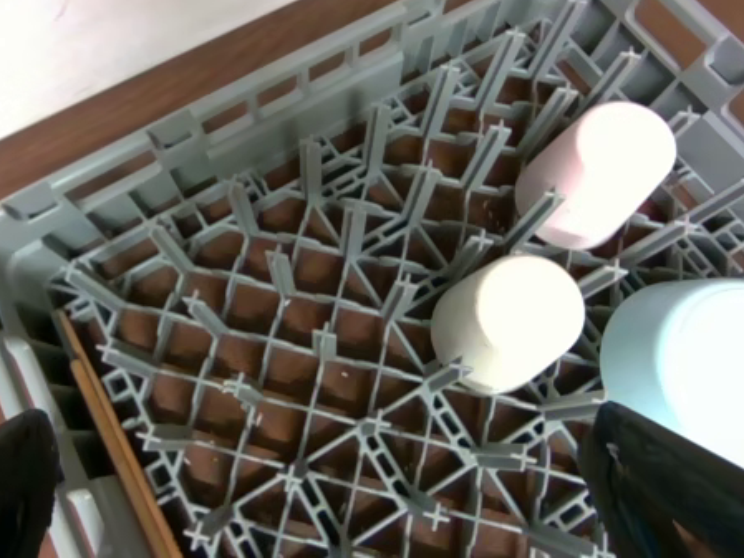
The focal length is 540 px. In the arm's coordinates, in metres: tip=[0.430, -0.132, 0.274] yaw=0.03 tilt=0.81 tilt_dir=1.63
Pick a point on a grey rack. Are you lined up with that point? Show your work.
Grey rack: at (247, 244)
Where the gripper would land if it went straight down: (327, 466)
Gap right in the image ≈ -0.058 m
Gap up in the image ≈ 0.151 m
Image right, in the arm's axes = (cos(yaw), sin(yaw)) = (cos(0.03), sin(0.03)) = (1.000, 0.030)
Image up, in the arm's axes = (-sin(yaw), cos(yaw)) = (-0.030, 1.000)
Move = gap right × image right + gap up × image up = -0.058 × (1.000, 0.030) + 0.151 × (-0.030, 1.000) = (-0.063, 0.149) m
New position = tip + move = (0.430, -0.132) + (-0.063, 0.149) = (0.367, 0.017) m
Length of the move = √((-0.063)² + 0.149²) = 0.162 m
Lined up (within 0.02 m)? 0.162 ≥ 0.02, so no
